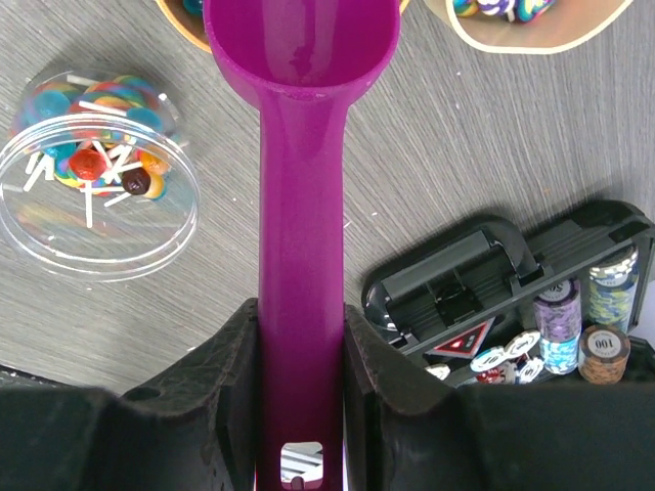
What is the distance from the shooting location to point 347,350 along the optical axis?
10.2cm

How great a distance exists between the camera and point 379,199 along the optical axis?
316 mm

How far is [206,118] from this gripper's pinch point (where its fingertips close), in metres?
0.13

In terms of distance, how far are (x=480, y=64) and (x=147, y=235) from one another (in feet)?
0.74

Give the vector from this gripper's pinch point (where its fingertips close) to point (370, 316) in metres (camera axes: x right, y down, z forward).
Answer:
(0.045, 0.040, 0.223)

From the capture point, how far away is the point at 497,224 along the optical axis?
0.35m

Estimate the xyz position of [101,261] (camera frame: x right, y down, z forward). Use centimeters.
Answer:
(-14.2, 1.0, 27.3)

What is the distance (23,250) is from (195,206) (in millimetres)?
113

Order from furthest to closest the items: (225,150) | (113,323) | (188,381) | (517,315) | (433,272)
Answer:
(517,315) → (433,272) → (113,323) → (225,150) → (188,381)

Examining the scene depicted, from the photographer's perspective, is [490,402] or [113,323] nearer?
[490,402]

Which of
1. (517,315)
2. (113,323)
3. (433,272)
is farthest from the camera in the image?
(517,315)

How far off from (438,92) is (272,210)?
196 mm

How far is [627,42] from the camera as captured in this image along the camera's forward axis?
28.2 cm

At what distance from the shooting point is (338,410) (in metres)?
0.11

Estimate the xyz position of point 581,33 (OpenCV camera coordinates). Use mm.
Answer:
(121, -101, 215)

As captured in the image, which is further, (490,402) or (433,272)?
(433,272)

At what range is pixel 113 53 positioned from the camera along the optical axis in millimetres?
198

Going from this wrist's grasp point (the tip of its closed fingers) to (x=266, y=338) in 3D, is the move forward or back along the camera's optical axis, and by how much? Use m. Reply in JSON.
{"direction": "back", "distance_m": 0.039}

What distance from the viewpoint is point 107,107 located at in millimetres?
183

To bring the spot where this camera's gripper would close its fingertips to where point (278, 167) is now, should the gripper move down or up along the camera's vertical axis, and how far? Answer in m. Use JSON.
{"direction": "up", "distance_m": 0.039}

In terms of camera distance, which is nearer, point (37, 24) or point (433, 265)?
point (37, 24)

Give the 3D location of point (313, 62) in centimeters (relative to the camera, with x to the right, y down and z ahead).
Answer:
(-0.4, -5.0, 12.1)

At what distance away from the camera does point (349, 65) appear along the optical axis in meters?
0.12

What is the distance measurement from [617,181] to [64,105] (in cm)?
41.0

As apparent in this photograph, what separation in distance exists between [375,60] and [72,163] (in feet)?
0.47

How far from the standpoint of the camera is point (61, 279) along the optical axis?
0.926 feet

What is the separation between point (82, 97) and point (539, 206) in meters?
0.34
